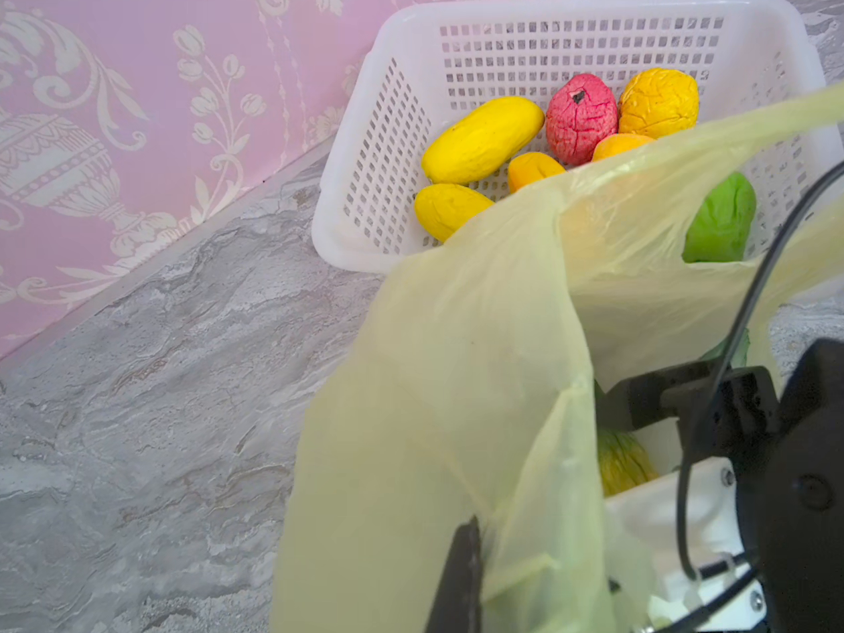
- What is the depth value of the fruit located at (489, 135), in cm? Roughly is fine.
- about 41 centimeters
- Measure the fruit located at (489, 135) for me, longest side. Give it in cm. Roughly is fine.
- about 12 centimeters
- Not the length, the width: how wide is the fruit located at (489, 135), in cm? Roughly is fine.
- about 5 centimeters
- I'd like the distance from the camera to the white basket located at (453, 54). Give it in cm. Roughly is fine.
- about 42 centimeters
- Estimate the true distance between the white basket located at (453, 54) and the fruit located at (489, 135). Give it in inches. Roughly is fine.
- about 3 inches
